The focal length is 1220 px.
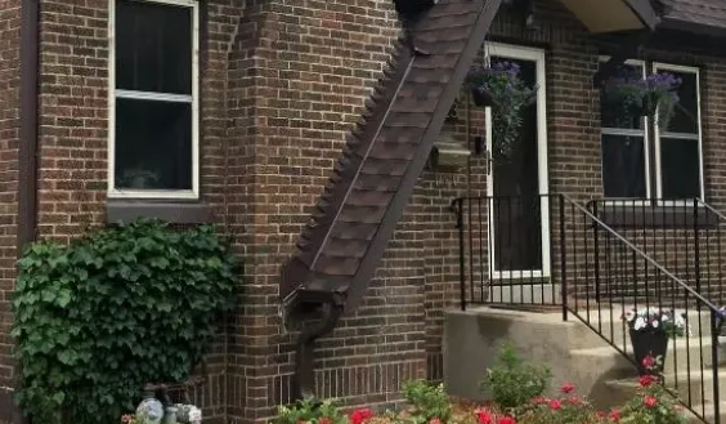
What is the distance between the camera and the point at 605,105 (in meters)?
12.2

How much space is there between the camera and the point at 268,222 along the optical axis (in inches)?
353

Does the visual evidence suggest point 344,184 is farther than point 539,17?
No

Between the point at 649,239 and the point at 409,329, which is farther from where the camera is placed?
the point at 649,239

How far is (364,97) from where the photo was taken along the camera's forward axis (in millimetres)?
9689

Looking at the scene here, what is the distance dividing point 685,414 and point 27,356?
472cm

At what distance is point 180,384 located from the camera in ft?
28.7

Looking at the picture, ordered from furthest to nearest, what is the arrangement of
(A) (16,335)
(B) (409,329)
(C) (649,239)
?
(C) (649,239), (B) (409,329), (A) (16,335)

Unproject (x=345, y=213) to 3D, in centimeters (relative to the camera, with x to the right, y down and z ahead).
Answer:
(-13, 1, 908)

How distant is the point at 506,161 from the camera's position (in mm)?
11331

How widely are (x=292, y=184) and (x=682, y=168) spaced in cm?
568

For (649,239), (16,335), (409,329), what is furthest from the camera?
(649,239)

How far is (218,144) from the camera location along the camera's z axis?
9215 millimetres

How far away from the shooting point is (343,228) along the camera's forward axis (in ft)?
29.6

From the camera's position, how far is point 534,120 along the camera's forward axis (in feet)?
38.0

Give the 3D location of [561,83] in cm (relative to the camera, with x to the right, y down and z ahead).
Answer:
(191, -124, 1167)

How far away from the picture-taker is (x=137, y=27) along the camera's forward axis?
897cm

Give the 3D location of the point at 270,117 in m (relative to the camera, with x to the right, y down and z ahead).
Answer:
(-0.68, -0.70, 9.06)

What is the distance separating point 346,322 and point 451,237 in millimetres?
1636

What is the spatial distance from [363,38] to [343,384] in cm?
273

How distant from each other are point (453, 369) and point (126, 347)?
3.24 meters

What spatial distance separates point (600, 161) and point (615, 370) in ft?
9.96
